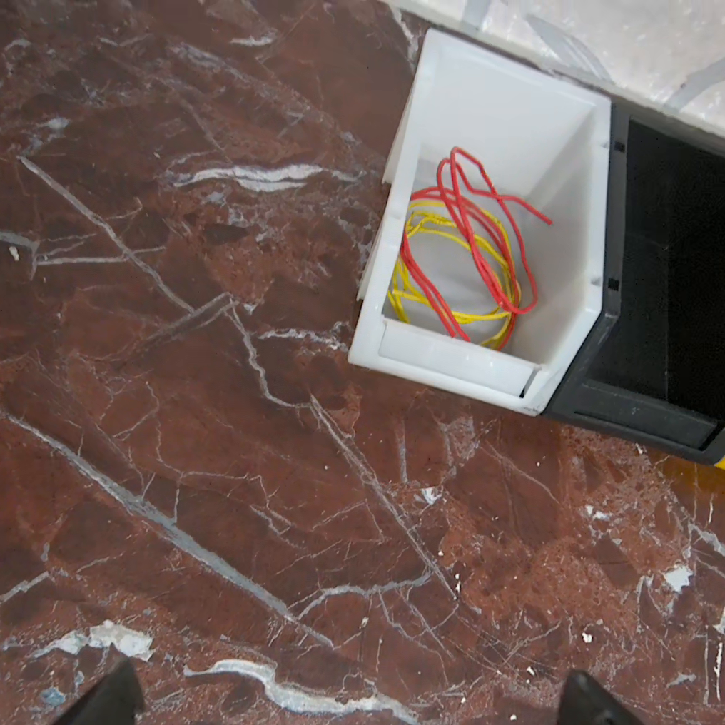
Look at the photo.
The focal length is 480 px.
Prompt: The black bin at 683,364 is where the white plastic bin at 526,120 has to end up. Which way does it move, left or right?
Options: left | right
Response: right

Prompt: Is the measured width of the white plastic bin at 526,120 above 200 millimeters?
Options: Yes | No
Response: No

